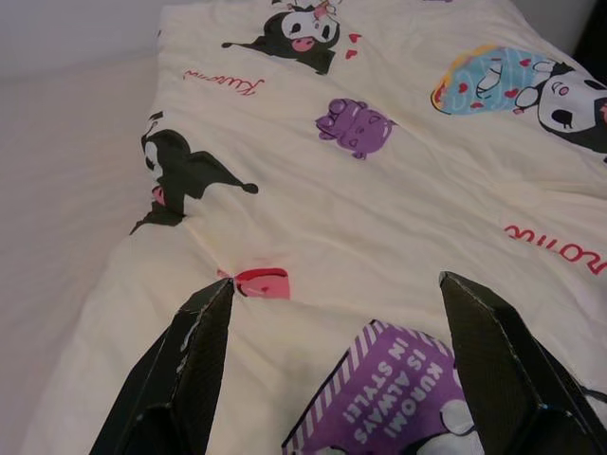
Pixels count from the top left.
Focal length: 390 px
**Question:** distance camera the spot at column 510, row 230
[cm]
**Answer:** around 35.5 cm

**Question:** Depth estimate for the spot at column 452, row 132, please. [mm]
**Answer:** around 449 mm

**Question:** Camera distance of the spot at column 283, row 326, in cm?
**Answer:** around 28.0 cm

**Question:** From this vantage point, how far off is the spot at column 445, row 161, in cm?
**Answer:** around 42.7 cm

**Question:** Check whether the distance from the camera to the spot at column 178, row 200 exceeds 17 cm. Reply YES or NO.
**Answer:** YES

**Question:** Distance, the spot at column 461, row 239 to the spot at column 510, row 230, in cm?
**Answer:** around 5.3 cm

